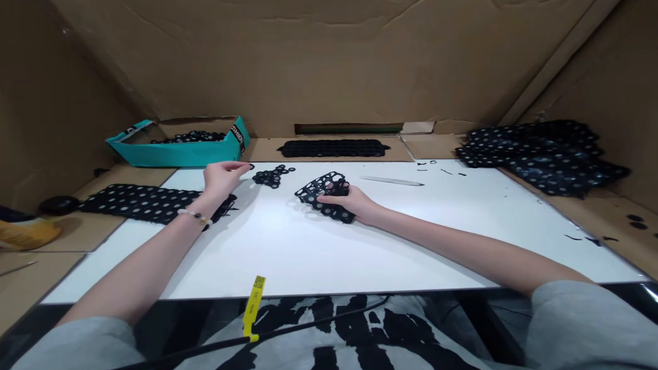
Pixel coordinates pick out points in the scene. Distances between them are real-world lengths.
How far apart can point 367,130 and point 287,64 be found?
35.3cm

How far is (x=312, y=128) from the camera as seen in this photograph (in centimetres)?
68.8

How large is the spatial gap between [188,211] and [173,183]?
238 mm

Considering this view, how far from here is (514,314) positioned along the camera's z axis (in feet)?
1.143

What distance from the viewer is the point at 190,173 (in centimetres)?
52.3

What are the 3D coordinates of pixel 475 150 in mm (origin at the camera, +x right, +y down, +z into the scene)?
(416, -130, 600)

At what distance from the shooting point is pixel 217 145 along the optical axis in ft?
1.580

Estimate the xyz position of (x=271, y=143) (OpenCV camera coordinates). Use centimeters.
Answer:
(-18.3, -17.7, 64.2)

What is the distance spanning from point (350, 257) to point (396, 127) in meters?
0.608

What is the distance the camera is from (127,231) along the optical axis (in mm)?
361

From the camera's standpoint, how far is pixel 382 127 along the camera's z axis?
28.05 inches

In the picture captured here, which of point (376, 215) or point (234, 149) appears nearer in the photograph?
point (376, 215)

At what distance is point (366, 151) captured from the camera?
1.927 feet

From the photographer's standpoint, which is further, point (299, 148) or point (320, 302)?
point (299, 148)

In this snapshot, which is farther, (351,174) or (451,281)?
(351,174)

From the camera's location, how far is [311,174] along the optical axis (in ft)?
1.708

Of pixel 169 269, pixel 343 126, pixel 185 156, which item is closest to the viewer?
pixel 169 269

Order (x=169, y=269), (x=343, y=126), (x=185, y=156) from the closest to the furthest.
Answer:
(x=169, y=269) < (x=185, y=156) < (x=343, y=126)

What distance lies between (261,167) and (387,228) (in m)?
0.381

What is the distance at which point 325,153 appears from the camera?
1.927 feet

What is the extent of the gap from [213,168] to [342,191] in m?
0.251

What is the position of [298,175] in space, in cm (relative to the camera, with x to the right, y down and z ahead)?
(-7.9, -3.4, 51.8)

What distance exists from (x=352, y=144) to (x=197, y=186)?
17.63 inches
